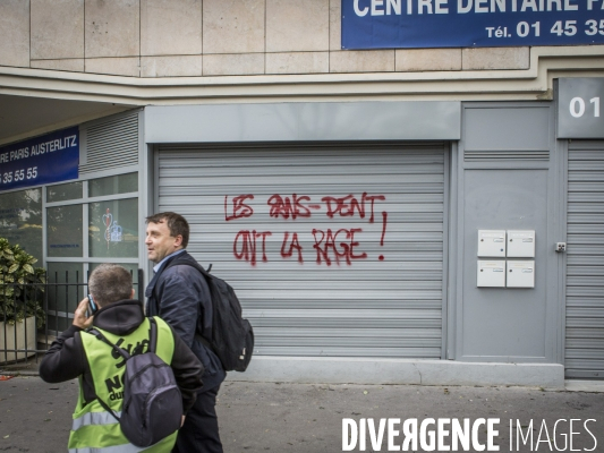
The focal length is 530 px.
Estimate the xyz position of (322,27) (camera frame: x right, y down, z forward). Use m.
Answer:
(0.24, -2.37, 6.37)

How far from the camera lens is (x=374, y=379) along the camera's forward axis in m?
6.32

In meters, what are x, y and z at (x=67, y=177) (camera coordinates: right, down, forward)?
(-3.44, -0.72, 7.81)

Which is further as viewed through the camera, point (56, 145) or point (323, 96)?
point (56, 145)

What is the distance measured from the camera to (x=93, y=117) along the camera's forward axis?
7274mm

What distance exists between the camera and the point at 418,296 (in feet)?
21.5

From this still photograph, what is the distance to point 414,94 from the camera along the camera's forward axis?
6.33 metres

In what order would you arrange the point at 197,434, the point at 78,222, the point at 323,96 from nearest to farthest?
the point at 197,434 → the point at 323,96 → the point at 78,222

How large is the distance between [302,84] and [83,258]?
3998mm

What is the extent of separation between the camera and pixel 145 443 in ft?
7.54

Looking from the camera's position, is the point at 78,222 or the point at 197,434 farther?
the point at 78,222

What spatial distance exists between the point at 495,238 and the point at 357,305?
1808 millimetres

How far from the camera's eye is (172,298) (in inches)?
113

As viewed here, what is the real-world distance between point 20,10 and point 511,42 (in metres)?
5.94

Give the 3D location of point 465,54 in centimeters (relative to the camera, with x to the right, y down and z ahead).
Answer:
(190, -200, 626)

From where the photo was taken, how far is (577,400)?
19.0 ft

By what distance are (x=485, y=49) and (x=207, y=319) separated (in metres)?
4.92

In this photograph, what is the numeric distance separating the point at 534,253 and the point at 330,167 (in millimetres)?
2591

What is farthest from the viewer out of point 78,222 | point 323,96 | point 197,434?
point 78,222

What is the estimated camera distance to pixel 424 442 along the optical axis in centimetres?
463

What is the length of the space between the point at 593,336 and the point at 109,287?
231 inches

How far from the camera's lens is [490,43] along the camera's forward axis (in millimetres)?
6232

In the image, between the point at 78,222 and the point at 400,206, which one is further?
the point at 78,222
